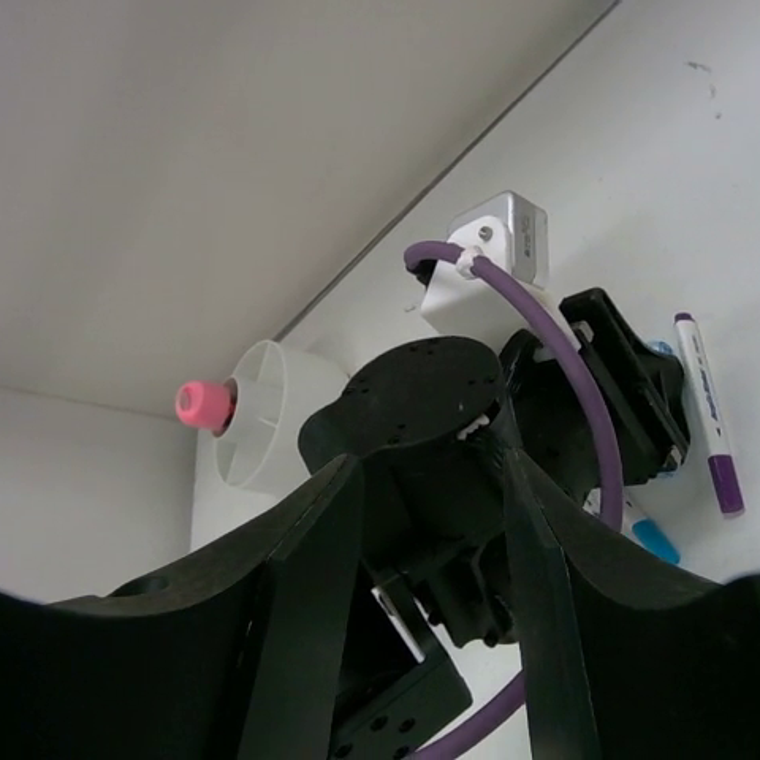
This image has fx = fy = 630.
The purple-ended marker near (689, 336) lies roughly 27.7 centimeters from the fingertips.
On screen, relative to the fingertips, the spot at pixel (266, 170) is higher.
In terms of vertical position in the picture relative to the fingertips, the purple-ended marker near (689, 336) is further up.
